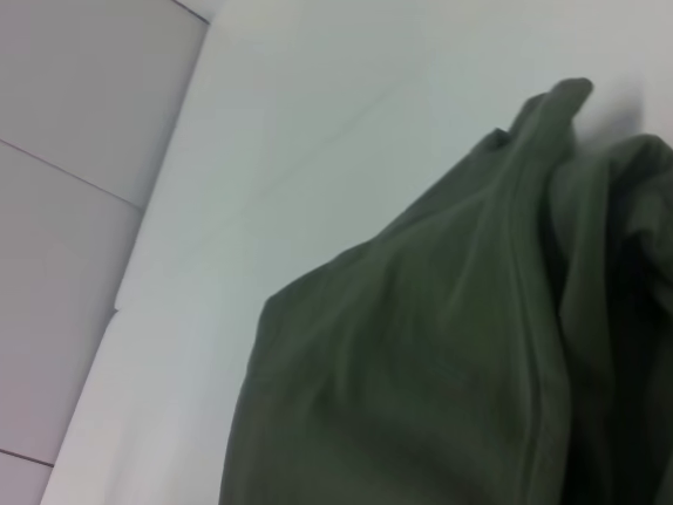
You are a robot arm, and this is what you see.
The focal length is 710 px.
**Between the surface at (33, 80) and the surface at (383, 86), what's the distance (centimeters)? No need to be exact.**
70 cm

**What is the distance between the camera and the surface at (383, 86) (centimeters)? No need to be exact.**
53 cm

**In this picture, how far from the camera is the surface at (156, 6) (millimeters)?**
1204 mm

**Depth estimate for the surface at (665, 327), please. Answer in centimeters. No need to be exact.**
24 cm

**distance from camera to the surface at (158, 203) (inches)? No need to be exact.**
40 in

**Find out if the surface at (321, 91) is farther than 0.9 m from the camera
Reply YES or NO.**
NO

